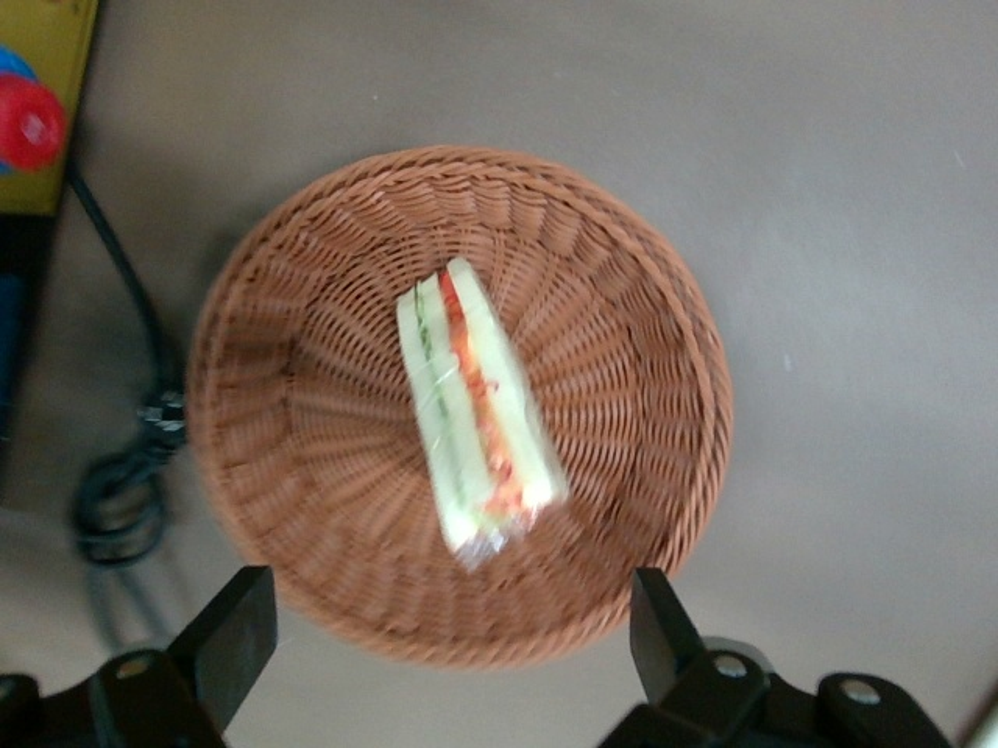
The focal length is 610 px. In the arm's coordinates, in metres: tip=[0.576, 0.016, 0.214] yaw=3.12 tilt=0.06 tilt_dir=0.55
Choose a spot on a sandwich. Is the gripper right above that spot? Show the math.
Sandwich: at (476, 412)
Going straight down, the gripper lands at: (486, 457)
Error right in the image ≈ -0.005 m
Error up in the image ≈ 0.015 m
Image right, in the arm's axes = (cos(yaw), sin(yaw)) = (cos(3.12), sin(3.12)) = (-1.000, 0.022)
Image up, in the arm's axes = (-sin(yaw), cos(yaw)) = (-0.022, -1.000)
Move = error right * image right + error up * image up = -0.005 * (-1.000, 0.022) + 0.015 * (-0.022, -1.000) = (0.005, -0.015) m
New position = tip + move = (0.576, 0.016) + (0.005, -0.015) = (0.581, 0.001) m
Distance to move = sqrt(0.005^2 + (-0.015)^2) = 0.016 m
Lined up (within 0.02 m)? 0.016 < 0.02, so yes
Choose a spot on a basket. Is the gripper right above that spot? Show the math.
Basket: at (314, 281)
Going straight down, the gripper lands at: (486, 457)
Error right in the image ≈ -0.104 m
Error up in the image ≈ 0.073 m
Image right, in the arm's axes = (cos(yaw), sin(yaw)) = (cos(3.12), sin(3.12)) = (-1.000, 0.022)
Image up, in the arm's axes = (-sin(yaw), cos(yaw)) = (-0.022, -1.000)
Move = error right * image right + error up * image up = -0.104 * (-1.000, 0.022) + 0.073 * (-0.022, -1.000) = (0.102, -0.075) m
New position = tip + move = (0.576, 0.016) + (0.102, -0.075) = (0.678, -0.059) m
Distance to move = sqrt(0.102^2 + (-0.075)^2) = 0.127 m
Lined up (within 0.02 m)? 0.127 >= 0.02, so no
